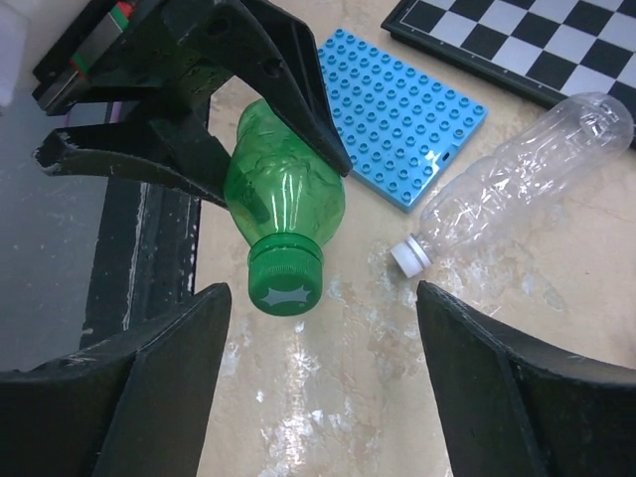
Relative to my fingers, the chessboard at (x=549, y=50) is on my right.
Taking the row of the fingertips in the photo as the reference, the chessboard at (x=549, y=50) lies above it.
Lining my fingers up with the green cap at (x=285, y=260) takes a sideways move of 14 mm to the left.
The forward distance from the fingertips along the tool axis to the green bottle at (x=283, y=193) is 46 mm.
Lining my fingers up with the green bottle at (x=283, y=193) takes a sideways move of 17 mm to the left.
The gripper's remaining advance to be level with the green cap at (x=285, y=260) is 9 mm.
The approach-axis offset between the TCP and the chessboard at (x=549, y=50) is 304 mm.
